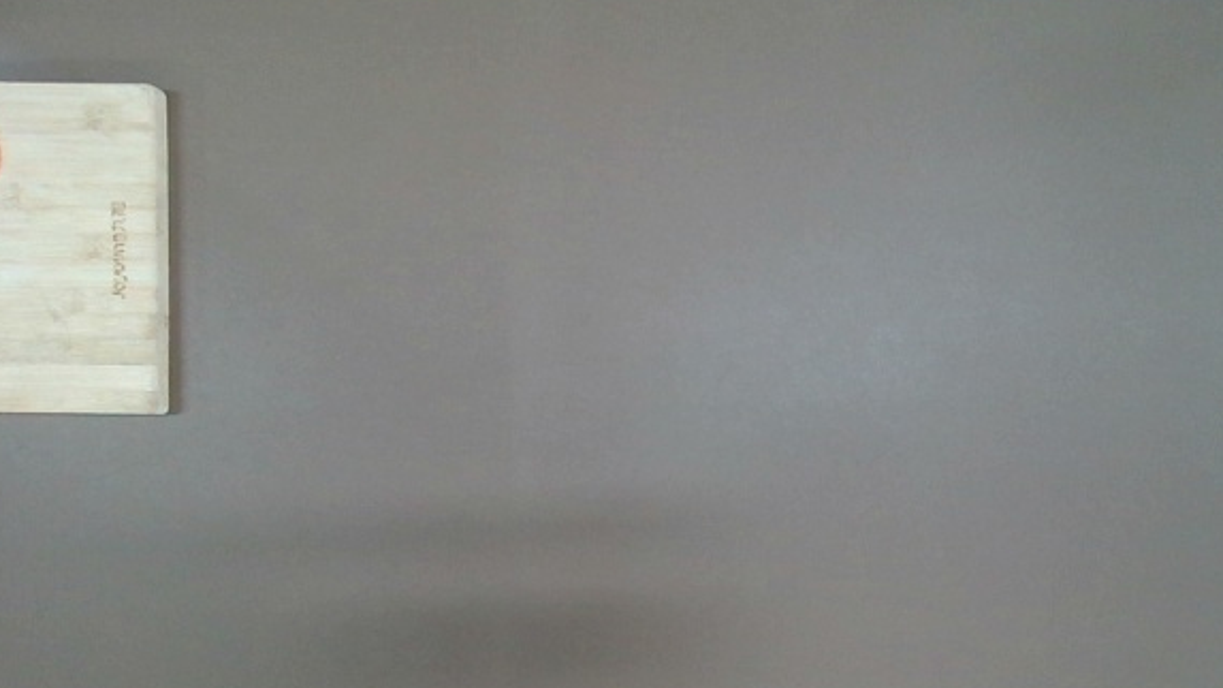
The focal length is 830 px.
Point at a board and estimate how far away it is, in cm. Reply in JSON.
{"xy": [77, 169], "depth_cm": 59.7}
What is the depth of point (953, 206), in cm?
59.3
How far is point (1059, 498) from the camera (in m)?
0.600
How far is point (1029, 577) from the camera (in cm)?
60.3
